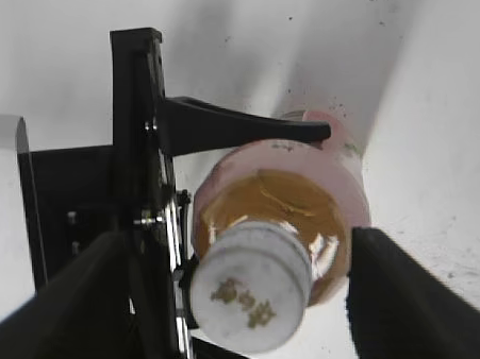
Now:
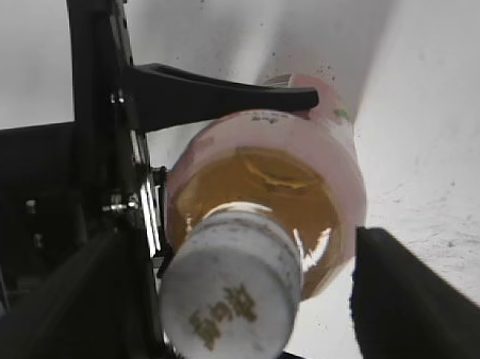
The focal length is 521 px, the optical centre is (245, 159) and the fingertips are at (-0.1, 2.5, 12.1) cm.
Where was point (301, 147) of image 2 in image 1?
[314, 171]
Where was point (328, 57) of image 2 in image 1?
[340, 96]
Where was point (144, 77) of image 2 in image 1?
[175, 107]
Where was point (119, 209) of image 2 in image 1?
[149, 223]
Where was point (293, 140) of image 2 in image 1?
[307, 166]
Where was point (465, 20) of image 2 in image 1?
[468, 66]
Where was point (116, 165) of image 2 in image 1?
[147, 184]
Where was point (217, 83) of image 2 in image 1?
[240, 115]
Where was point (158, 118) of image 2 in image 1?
[186, 144]
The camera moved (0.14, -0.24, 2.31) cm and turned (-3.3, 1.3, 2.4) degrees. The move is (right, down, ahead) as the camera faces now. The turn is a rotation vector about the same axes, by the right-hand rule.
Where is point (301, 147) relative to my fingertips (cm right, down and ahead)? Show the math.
In image 1: (314, 171)
Lens distortion: small
With the camera's turn undone = (314, 171) rotated by (3.3, -1.3, -2.4) degrees = (302, 138)
Disparity in y = 138 - 147 = -9 px, too small to triangulate
Depth by eye ≈ 13.8 cm
Right of the camera = (x - centre x) × depth / focal length = (301 - 245) × 13.8 / 521 = 1.5 cm
Down from the camera = (y - centre y) × depth / focal length = (147 - 159) × 13.8 / 521 = -0.3 cm
Offset = (right, down, depth) - fingertips = (1.5, -0.3, 13.8) - (-0.1, 2.5, 12.1) = (1.6, -2.8, 1.7) cm
Between the fingers? no
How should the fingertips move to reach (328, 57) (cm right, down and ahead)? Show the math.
In image 1: (340, 96)
Lens distortion: small
With the camera's turn undone = (340, 96) rotated by (3.3, -1.3, -2.4) degrees = (325, 62)
Disparity in y = 62 - 57 = 5 px, too small to triangulate
Depth by eye ≈ 30.4 cm
Right of the camera = (x - centre x) × depth / focal length = (328 - 245) × 30.4 / 521 = 4.8 cm
Down from the camera = (y - centre y) × depth / focal length = (57 - 159) × 30.4 / 521 = -6.0 cm
Offset = (right, down, depth) - fingertips = (4.8, -6.0, 30.4) - (-0.1, 2.5, 12.1) = (4.9, -8.5, 18.3) cm
Between the fingers? no
